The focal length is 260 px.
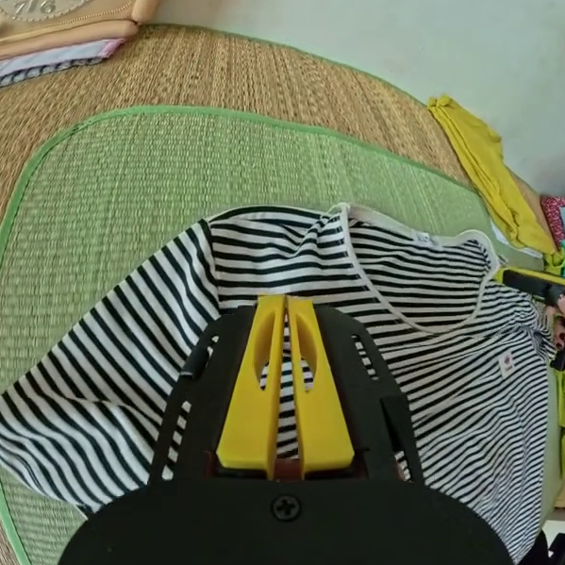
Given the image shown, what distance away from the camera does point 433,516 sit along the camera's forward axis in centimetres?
3.8

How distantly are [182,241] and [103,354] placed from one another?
0.408 ft

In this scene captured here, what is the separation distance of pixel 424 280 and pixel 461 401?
0.188 meters

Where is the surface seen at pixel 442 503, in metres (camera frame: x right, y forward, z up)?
(0.037, 0.040, -0.050)

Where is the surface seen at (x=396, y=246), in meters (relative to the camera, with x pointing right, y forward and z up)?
(0.160, 0.352, 0.053)

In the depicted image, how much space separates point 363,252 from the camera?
1.050 ft

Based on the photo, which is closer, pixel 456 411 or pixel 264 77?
pixel 456 411

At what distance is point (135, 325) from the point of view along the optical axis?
207 mm

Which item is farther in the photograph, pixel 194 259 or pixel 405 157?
pixel 405 157

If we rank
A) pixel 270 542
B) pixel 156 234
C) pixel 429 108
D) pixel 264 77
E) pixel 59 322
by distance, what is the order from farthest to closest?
pixel 429 108, pixel 264 77, pixel 156 234, pixel 59 322, pixel 270 542

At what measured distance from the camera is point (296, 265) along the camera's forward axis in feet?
0.881

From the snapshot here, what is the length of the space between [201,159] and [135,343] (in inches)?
8.98

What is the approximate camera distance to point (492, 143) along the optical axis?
74.9cm

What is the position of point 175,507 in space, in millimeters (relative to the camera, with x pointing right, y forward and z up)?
(-24, 41, -48)

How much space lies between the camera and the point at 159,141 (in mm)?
293

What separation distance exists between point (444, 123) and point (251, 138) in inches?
26.58

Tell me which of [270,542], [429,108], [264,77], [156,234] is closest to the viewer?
[270,542]

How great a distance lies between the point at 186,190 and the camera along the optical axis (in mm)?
282

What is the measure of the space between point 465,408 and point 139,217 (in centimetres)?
49.3

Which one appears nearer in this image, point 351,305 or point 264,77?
point 351,305

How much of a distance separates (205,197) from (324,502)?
0.978 ft

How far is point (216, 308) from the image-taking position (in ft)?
0.734

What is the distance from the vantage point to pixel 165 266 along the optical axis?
233mm
